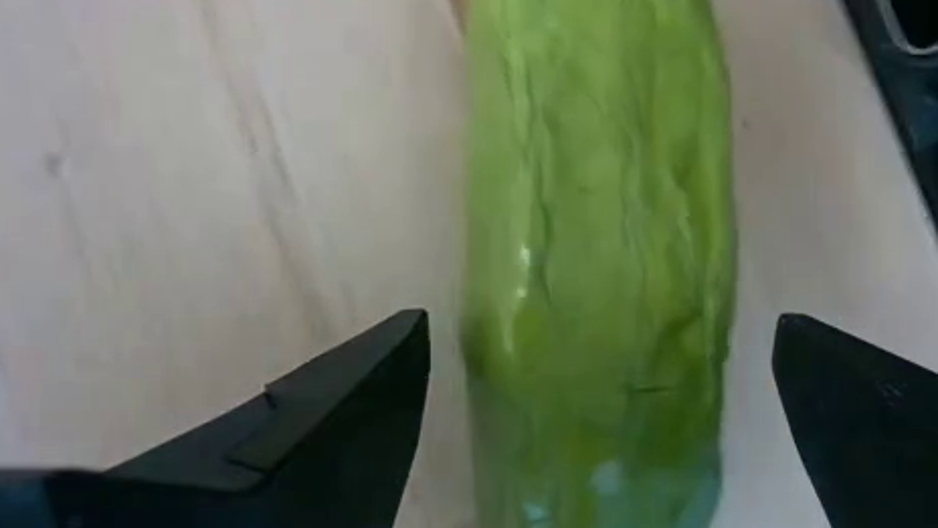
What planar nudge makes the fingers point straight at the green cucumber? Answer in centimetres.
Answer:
Left 0.4 cm and up 2.8 cm.
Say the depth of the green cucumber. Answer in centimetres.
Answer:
~8.9 cm.
